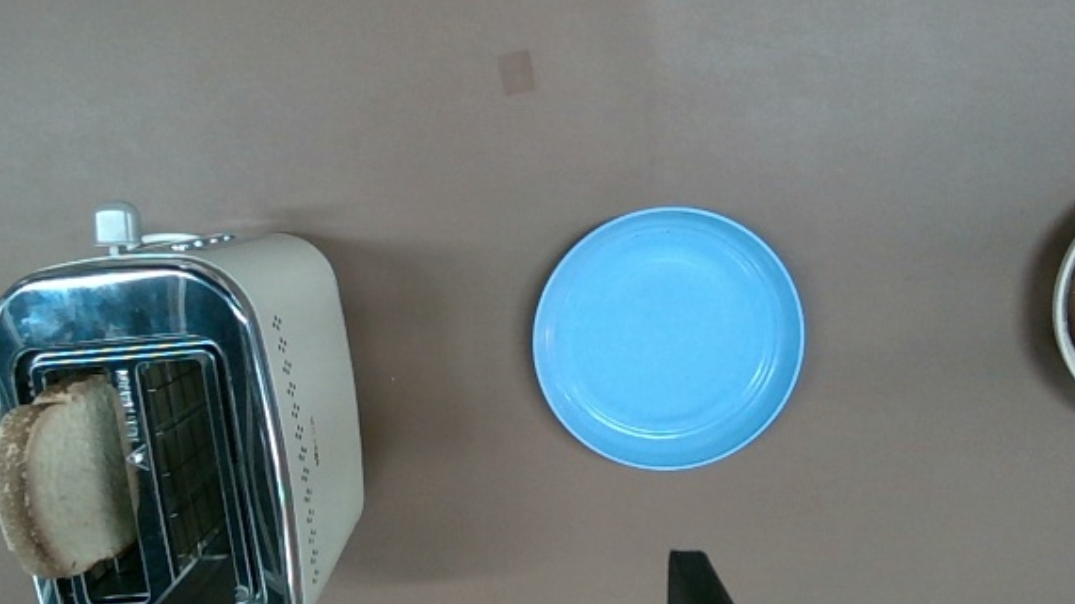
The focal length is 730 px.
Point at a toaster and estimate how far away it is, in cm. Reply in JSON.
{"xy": [177, 435], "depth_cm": 41.9}
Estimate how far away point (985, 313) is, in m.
0.549
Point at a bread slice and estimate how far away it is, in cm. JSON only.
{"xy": [61, 473], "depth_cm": 37.1}
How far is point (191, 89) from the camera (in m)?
0.540
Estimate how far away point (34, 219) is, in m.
0.559
